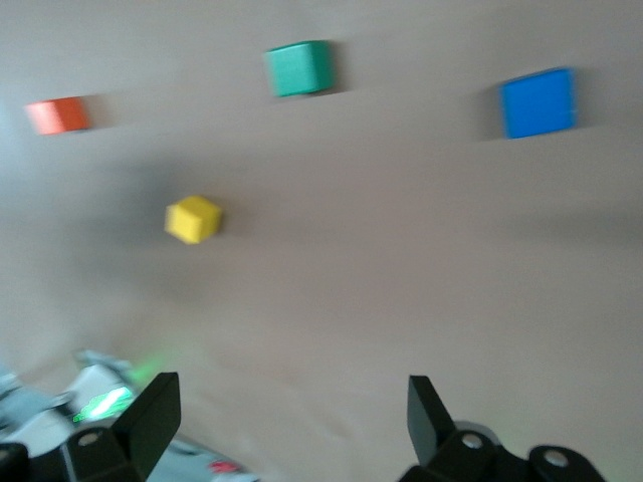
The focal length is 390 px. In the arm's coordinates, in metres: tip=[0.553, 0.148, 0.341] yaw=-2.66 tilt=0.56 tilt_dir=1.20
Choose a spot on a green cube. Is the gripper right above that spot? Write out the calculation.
Green cube: pixel (299, 67)
Going straight down, the gripper lands at: (438, 169)
Offset right in the image: about -0.147 m
Offset up in the image: about 0.106 m
Image right, in the arm's axes = (cos(yaw), sin(yaw)) = (cos(-2.66), sin(-2.66)) = (-0.886, -0.463)
Image up, in the arm's axes = (-sin(yaw), cos(yaw)) = (0.463, -0.886)
Move = offset right * image right + offset up * image up = -0.147 * (-0.886, -0.463) + 0.106 * (0.463, -0.886) = (0.179, -0.026) m
Goal = tip + move = (0.553, 0.148) + (0.179, -0.026) = (0.732, 0.122) m
Distance to move = sqrt(0.179^2 + (-0.026)^2) = 0.181 m
Lined up (within 0.02 m)? 0.181 >= 0.02, so no
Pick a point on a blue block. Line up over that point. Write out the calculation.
Blue block: pixel (539, 105)
Going straight down, the gripper lands at: (438, 169)
Offset right in the image: about 0.085 m
Offset up in the image: about 0.080 m
Image right, in the arm's axes = (cos(yaw), sin(yaw)) = (cos(-2.66), sin(-2.66)) = (-0.886, -0.463)
Image up, in the arm's axes = (-sin(yaw), cos(yaw)) = (0.463, -0.886)
Move = offset right * image right + offset up * image up = 0.085 * (-0.886, -0.463) + 0.080 * (0.463, -0.886) = (-0.038, -0.110) m
Goal = tip + move = (0.553, 0.148) + (-0.038, -0.110) = (0.515, 0.038) m
Distance to move = sqrt((-0.038)^2 + (-0.110)^2) = 0.116 m
Lined up to begin with (within 0.02 m)? 0.116 >= 0.02, so no
